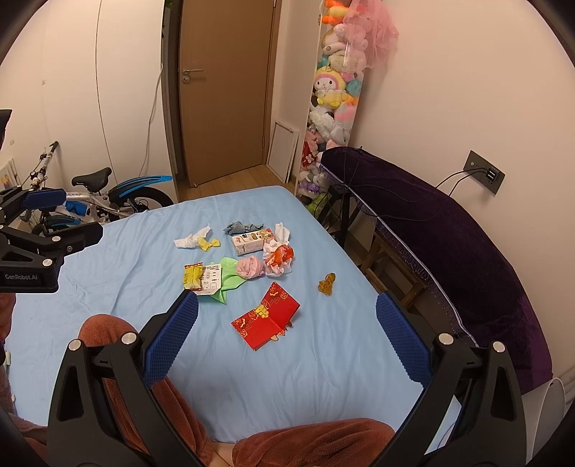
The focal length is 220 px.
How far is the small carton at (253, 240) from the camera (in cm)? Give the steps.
Real size: about 12.1 cm
Opposite edges: (234, 246), (273, 236)
Apparent size = sqrt((273 - 234)^2 + (246 - 236)^2) = 40 px
Distance from the camera = focal length * real size / apparent size = 220 * 12.1 / 40 = 66.5 cm
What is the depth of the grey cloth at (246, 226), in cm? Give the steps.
Real size: about 12.6 cm
Opposite edges: (224, 228), (263, 226)
Apparent size = sqrt((263 - 224)^2 + (228 - 226)^2) = 39 px
Distance from the camera = focal length * real size / apparent size = 220 * 12.6 / 39 = 71.1 cm
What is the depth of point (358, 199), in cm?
85.7
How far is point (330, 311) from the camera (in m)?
0.53
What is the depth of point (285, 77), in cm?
157.8
